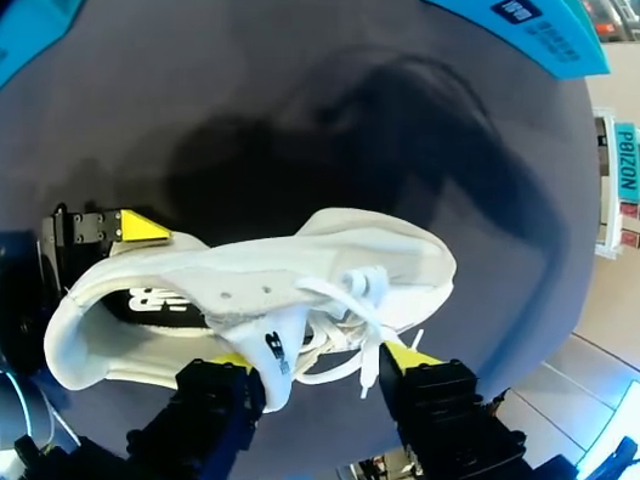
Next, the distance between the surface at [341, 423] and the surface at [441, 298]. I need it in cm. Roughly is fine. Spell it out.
Twenty-one centimetres.
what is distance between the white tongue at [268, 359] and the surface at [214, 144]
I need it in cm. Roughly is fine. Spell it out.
Sixteen centimetres.
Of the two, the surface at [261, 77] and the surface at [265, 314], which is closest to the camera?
The surface at [265, 314].
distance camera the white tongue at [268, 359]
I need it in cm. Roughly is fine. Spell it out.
Nine centimetres.
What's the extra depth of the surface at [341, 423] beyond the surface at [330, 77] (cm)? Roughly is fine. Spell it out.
Eight centimetres.
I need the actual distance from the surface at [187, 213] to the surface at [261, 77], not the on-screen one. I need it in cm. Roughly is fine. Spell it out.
Twelve centimetres.
